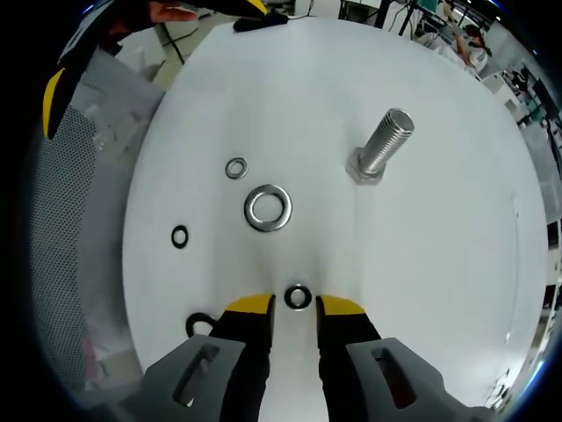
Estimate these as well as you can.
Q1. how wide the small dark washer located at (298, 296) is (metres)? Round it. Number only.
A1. 0.02

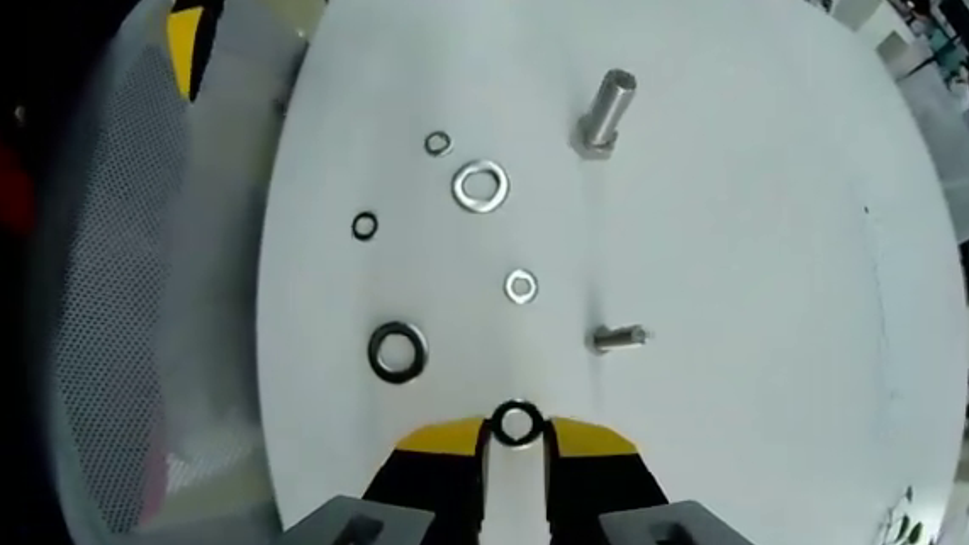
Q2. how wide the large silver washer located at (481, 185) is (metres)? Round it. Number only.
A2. 0.04

